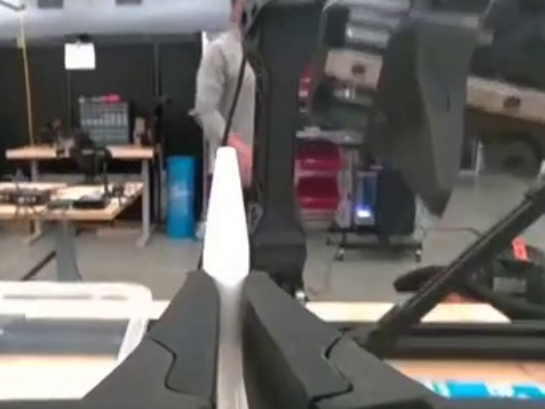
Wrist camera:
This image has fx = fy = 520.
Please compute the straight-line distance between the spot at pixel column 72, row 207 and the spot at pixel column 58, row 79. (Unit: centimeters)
283 cm.
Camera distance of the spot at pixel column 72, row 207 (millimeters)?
1815 mm.
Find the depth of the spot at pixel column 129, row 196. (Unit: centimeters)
207 cm.
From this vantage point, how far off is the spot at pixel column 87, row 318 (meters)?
0.41 m.
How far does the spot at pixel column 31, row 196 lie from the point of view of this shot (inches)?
78 in.
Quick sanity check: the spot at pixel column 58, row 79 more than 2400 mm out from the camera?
Yep.
